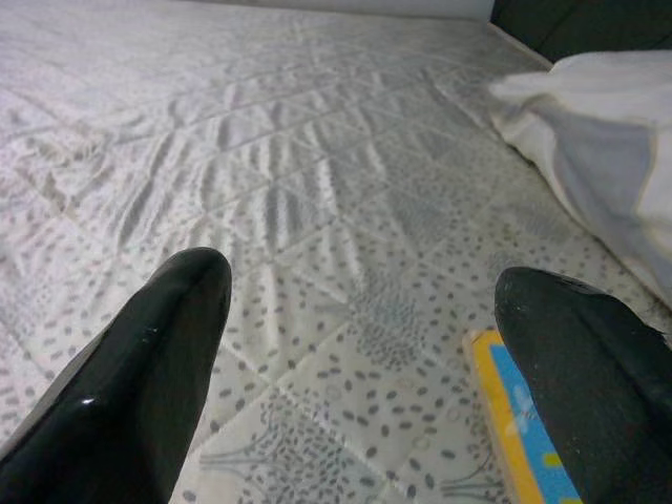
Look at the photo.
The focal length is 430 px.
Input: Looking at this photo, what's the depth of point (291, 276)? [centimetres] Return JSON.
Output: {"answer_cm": 38.4}
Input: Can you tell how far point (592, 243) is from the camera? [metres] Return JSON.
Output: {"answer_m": 0.475}
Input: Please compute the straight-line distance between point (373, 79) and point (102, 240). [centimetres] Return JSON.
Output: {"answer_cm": 58.7}
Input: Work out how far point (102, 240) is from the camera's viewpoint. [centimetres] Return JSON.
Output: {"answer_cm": 39.8}
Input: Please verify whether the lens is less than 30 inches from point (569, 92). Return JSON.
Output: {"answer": true}
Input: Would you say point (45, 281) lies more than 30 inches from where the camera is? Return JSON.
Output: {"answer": false}
